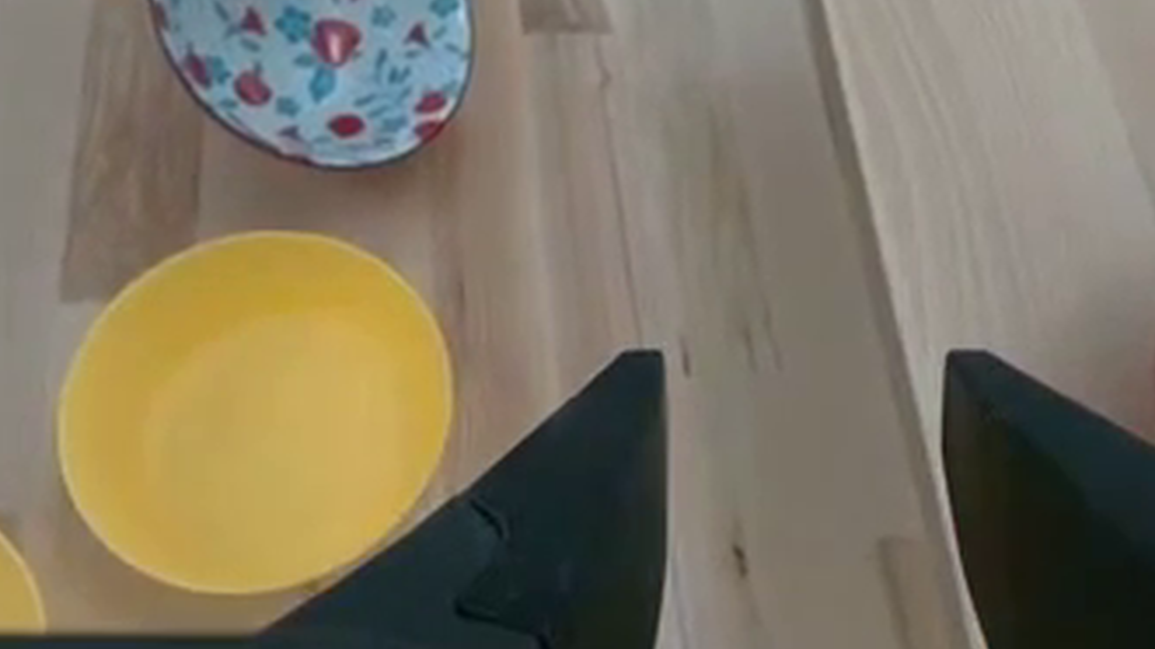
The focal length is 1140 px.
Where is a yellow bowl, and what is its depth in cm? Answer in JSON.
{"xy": [256, 399], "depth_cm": 40.0}
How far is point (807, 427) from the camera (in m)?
0.437
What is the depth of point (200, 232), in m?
0.429
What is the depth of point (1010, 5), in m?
0.362
